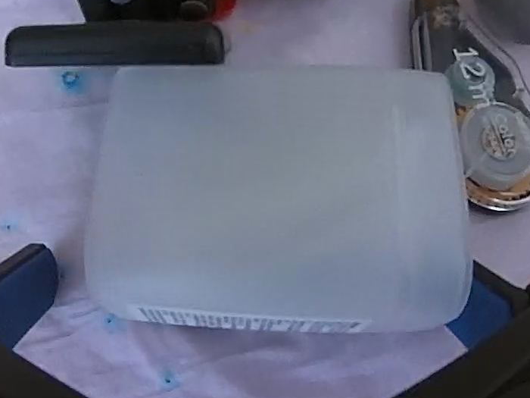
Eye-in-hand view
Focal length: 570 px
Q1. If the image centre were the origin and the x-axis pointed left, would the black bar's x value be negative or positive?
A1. positive

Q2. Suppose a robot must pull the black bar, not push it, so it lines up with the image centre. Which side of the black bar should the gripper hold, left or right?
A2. right

